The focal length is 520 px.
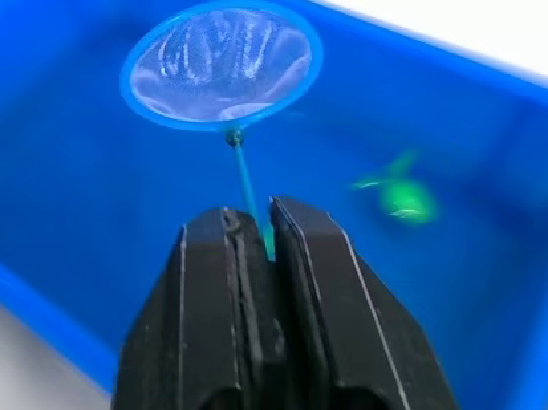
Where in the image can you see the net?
(219,67)

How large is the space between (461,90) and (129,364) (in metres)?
0.201

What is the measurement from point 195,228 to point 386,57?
0.589ft

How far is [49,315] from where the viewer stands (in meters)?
0.172

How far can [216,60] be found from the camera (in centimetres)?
19.5

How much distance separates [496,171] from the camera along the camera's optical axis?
0.232 meters

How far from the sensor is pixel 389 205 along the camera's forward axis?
0.768ft

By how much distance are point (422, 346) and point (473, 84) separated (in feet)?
0.598

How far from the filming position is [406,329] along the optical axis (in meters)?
0.064

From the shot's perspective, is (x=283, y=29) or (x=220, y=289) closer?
(x=220, y=289)

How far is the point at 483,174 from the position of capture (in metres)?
0.234

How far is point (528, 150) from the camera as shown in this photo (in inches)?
8.86

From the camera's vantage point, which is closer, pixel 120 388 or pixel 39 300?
pixel 120 388

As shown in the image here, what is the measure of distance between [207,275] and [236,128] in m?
0.117

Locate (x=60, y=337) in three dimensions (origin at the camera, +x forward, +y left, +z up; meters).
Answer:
(0.167, 0.070, -0.044)

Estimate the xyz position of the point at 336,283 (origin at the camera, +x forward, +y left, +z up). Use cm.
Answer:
(6.7, -0.8, -1.0)

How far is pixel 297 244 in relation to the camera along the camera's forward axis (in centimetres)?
7.4
